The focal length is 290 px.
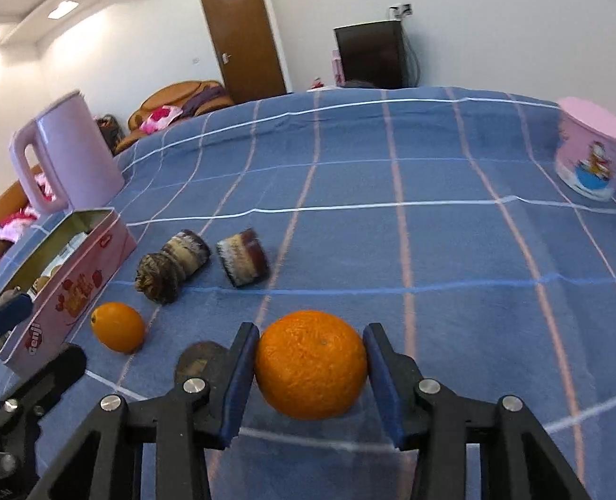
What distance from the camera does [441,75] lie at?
3.817 feet

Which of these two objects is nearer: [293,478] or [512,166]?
[293,478]

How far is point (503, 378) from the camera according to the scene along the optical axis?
0.360ft

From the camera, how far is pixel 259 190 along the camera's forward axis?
0.980ft

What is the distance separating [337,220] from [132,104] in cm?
443.2

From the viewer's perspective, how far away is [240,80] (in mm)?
3644

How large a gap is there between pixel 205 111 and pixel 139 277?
327.9 centimetres

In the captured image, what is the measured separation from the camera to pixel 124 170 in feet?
1.545

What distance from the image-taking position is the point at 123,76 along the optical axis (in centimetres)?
293.0

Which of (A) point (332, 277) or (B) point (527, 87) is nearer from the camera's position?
(A) point (332, 277)

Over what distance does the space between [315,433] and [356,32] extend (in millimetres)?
1984

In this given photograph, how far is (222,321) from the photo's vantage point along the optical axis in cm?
17.8

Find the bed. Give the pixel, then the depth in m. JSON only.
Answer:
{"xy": [448, 261], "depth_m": 0.175}

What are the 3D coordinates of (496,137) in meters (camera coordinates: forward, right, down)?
(0.274, 0.224, -0.136)

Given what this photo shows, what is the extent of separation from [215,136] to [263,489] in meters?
0.417

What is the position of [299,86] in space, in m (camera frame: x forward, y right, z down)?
(3.500, -0.120, -2.224)

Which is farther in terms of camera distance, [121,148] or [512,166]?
[121,148]

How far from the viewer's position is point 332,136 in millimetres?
336
